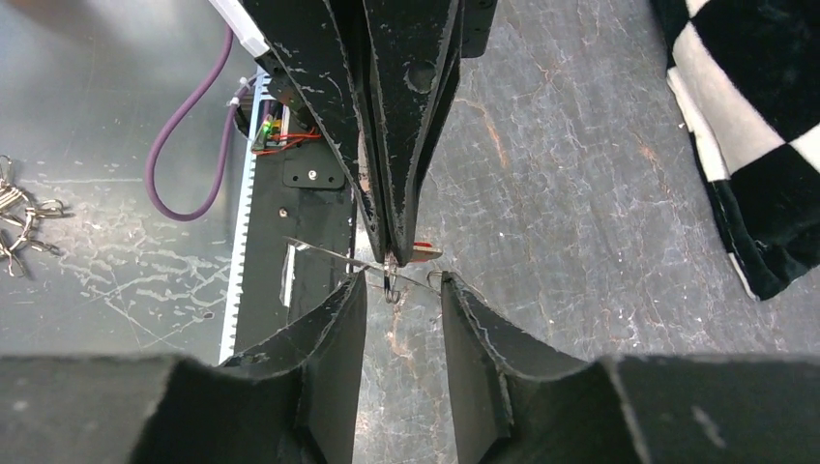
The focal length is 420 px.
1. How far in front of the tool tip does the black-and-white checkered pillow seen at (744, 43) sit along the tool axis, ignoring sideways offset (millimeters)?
307 millimeters
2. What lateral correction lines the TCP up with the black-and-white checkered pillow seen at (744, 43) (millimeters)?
320 millimeters to the right
